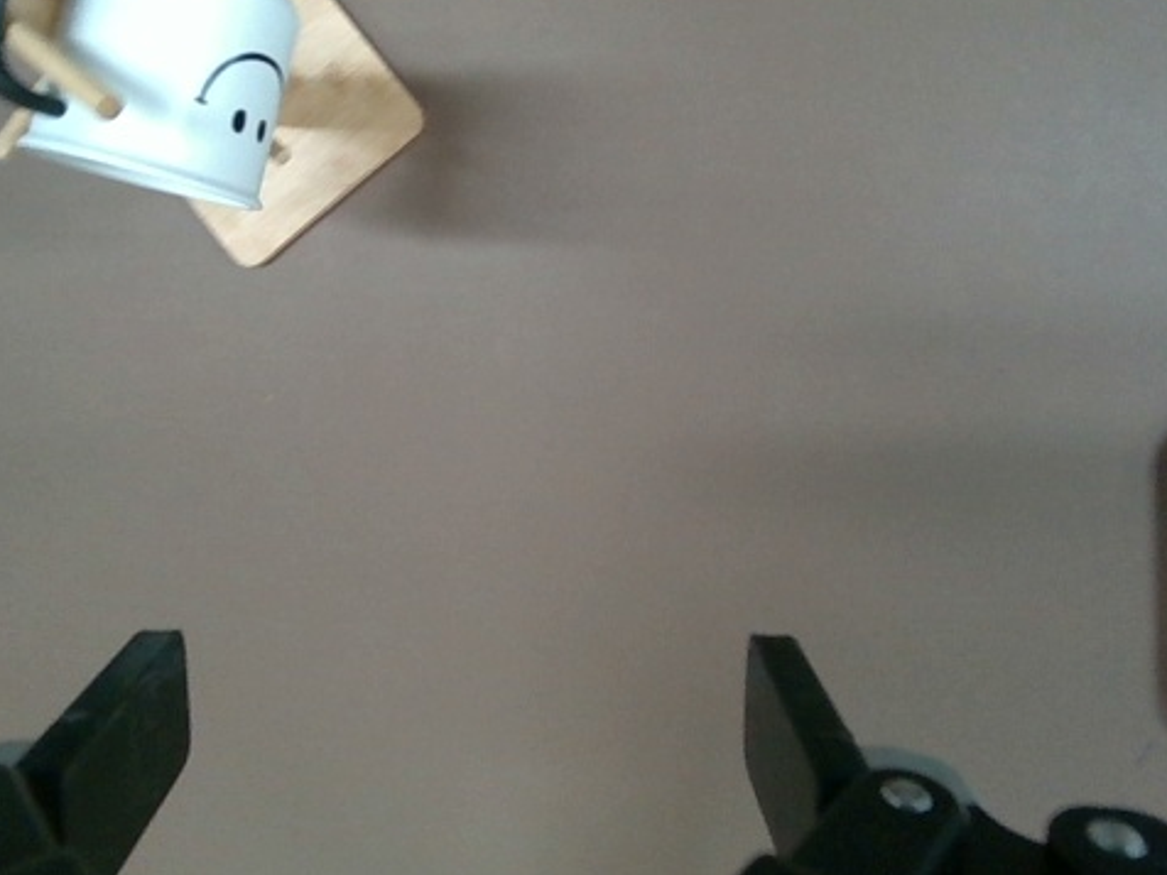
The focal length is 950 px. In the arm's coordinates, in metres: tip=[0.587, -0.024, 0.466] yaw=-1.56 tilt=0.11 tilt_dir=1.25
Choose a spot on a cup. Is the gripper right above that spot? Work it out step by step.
Cup: at (155, 57)
Going straight down, the gripper lands at: (589, 383)
Error right in the picture ≈ -0.143 m
Error up in the picture ≈ 0.154 m
Picture right, in the arm's axes = (cos(yaw), sin(yaw)) = (cos(-1.56), sin(-1.56)) = (0.011, -1.000)
Picture up, in the arm's axes = (-sin(yaw), cos(yaw)) = (1.000, 0.011)
Move = error right × picture right + error up × picture up = -0.143 × (0.011, -1.000) + 0.154 × (1.000, 0.011) = (0.152, 0.145) m
New position = tip + move = (0.587, -0.024) + (0.152, 0.145) = (0.739, 0.121) m
Distance to move = √(0.152² + 0.145²) = 0.210 m
Lined up (within 0.02 m)? 0.210 ≥ 0.02, so no
